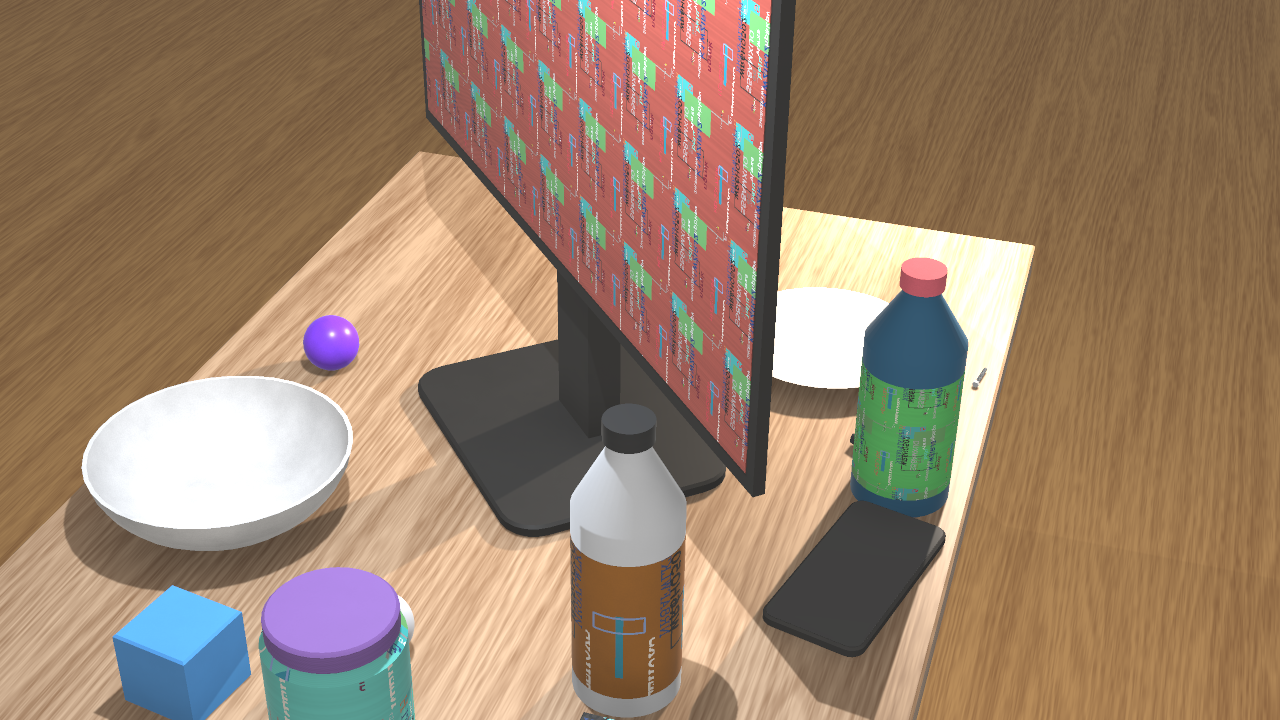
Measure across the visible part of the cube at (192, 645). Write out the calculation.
Physical size ≈ 8.2 cm
Edge pixels: (132, 702), (232, 608)
Apparent size = √((232 − 132)² + (702 − 608)²) = 137 px
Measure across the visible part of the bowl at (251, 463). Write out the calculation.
Physical size ≈ 17.5 cm
Edge pixels: (82, 463), (347, 463)
Apparent size = 347 − 82 = 265 px
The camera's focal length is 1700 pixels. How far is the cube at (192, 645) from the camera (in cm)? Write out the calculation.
Distance = focal length × physical size ÷ apparent size = 1700 × 8.2 ÷ 137 = 101.8 cm
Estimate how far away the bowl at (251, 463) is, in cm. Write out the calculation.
Distance = focal length × physical size ÷ apparent size = 1700 × 17.5 ÷ 265 = 112.3 cm
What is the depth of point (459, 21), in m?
1.26
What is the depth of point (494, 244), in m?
1.50
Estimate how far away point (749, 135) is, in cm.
86.6
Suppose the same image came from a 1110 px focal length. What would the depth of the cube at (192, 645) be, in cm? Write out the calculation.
Distance = focal length × physical size ÷ apparent size = 1110 × 8.2 ÷ 137 = 66.4 cm
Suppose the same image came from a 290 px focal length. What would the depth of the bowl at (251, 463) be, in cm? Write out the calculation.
Distance = focal length × physical size ÷ apparent size = 290 × 17.5 ÷ 265 = 19.2 cm
